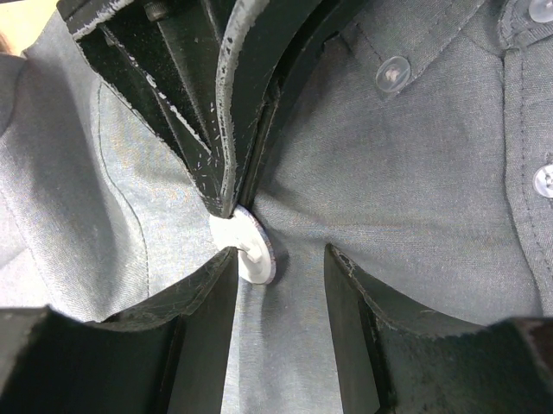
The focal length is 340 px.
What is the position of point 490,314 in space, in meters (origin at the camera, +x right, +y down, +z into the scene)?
(0.080, 0.039, 0.130)

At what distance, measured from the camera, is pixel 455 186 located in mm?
129

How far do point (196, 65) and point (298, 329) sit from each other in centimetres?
12.3

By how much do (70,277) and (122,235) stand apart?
0.033 m

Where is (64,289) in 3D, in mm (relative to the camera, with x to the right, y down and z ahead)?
(-111, 39, 170)

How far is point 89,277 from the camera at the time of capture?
0.571 ft

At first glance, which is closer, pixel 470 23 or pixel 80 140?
pixel 470 23

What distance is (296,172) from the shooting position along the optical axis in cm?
15.0

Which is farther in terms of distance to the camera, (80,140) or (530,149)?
(80,140)

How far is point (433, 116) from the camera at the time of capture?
12.7 cm

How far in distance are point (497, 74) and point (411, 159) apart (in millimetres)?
40

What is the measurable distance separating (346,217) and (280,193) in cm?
3.2

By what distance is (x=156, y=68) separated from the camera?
9.8 cm

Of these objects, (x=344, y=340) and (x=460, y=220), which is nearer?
(x=344, y=340)

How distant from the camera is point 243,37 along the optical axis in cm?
6.3

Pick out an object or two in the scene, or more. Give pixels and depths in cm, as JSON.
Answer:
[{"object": "pale button", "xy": [393, 74], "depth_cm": 11.5}, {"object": "grey garment", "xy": [415, 198], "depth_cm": 13.4}, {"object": "brooch", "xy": [248, 248], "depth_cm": 14.9}]

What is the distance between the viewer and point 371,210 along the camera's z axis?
140 mm

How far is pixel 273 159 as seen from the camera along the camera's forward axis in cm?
15.2
